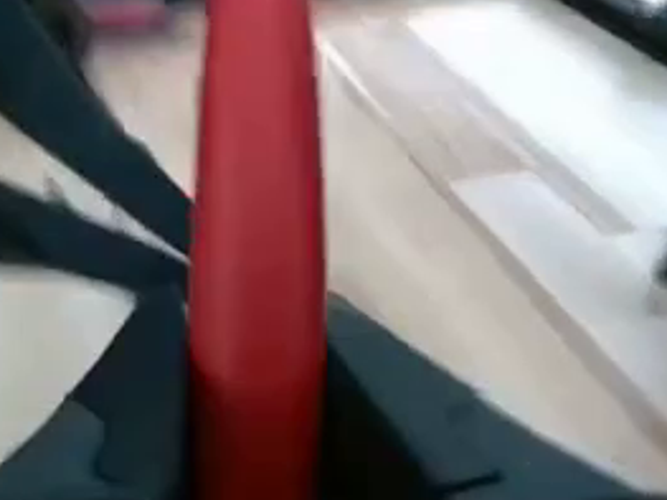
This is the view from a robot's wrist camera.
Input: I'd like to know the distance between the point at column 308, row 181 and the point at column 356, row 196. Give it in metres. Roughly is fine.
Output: 0.29m
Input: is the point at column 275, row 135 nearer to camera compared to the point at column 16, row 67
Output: Yes
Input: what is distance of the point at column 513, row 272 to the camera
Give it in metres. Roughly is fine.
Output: 0.34m
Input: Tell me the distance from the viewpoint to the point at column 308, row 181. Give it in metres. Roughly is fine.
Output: 0.08m
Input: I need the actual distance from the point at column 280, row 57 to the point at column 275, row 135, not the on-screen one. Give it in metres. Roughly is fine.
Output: 0.01m
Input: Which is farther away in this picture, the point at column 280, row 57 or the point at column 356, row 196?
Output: The point at column 356, row 196
